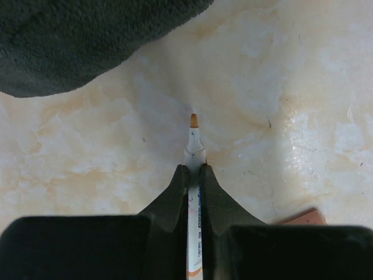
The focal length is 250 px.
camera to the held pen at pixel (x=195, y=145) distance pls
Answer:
Approximately 5.5 inches.
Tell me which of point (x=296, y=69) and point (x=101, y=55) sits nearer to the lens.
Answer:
Point (x=101, y=55).
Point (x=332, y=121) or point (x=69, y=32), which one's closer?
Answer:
Point (x=69, y=32) is closer to the camera.
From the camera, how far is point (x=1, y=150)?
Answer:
I'd estimate 7.6 inches.
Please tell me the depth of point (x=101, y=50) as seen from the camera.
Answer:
It's 3.5 inches away.
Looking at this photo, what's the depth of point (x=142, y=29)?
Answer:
About 3.2 inches from the camera.
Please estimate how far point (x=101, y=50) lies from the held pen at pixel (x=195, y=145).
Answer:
Close to 2.8 inches.
